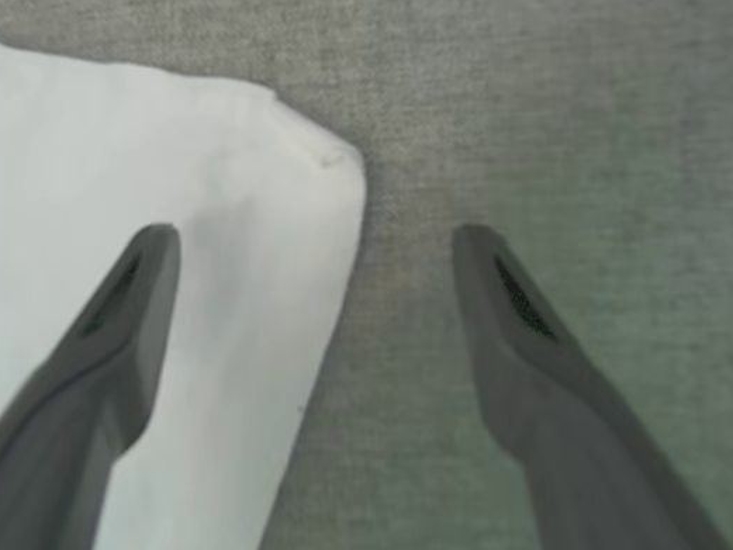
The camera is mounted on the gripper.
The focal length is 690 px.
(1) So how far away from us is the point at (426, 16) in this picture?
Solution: It's 113 mm away.
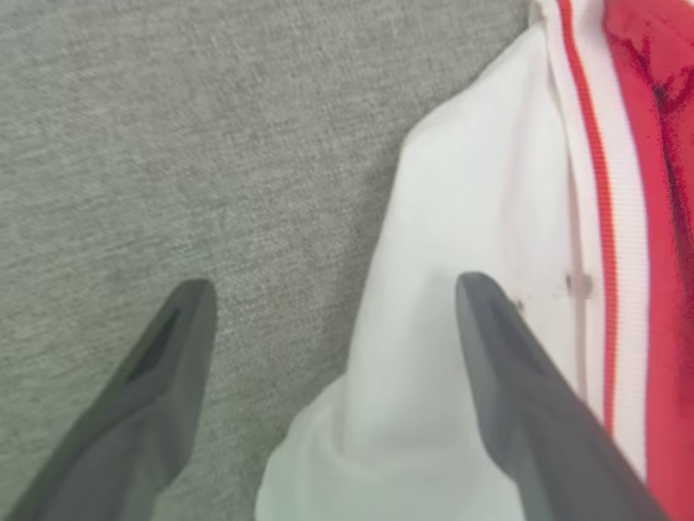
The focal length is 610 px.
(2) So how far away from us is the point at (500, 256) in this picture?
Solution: It's 125 mm away.
